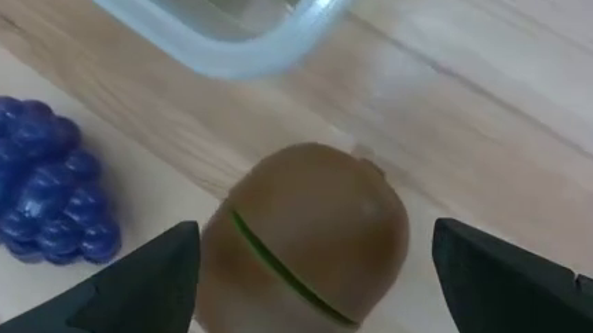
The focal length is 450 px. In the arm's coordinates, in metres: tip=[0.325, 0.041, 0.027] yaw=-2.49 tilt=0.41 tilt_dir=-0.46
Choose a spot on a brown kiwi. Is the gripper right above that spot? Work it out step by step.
Brown kiwi: pixel (308, 259)
Where the gripper would land: (318, 236)
Gap right in the image ≈ -0.003 m
Gap up in the image ≈ -0.005 m
Image right, in the arm's axes = (cos(yaw), sin(yaw)) = (cos(-2.49), sin(-2.49)) = (-0.795, -0.606)
Image up, in the arm's axes = (-sin(yaw), cos(yaw)) = (0.606, -0.795)
Move = gap right · image right + gap up · image up = -0.003 · (-0.795, -0.606) + (-0.005) · (0.606, -0.795) = (-0.001, 0.006) m
Goal = tip + move = (0.325, 0.041) + (-0.001, 0.006) = (0.324, 0.047) m
Distance to move = √((-0.001)² + 0.006²) = 0.006 m
Lined up (within 0.02 m)? 0.006 < 0.02, so yes
